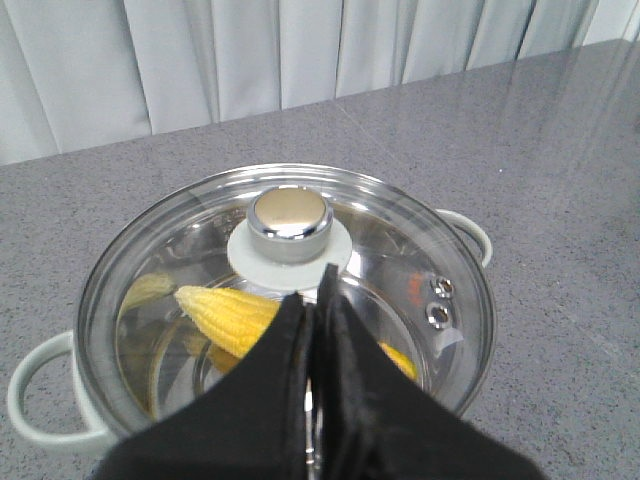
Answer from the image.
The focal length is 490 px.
Looking at point (327, 428) and point (65, 151), what sits nearer the lens is point (327, 428).
Looking at point (21, 325) and point (570, 57), the one further back is point (570, 57).
In this photo, of point (521, 264) and point (137, 148), the one closer to the camera is point (521, 264).
In the real scene, point (327, 428) and point (21, 325) are separated by 0.431 m, point to point.
Straight-line distance, point (570, 57) to point (65, 151): 0.887 m.
From where the picture was taken, point (331, 125) is about 0.715 m away.
The distance separating point (137, 148) and point (521, 264) is roughly 0.489 m.
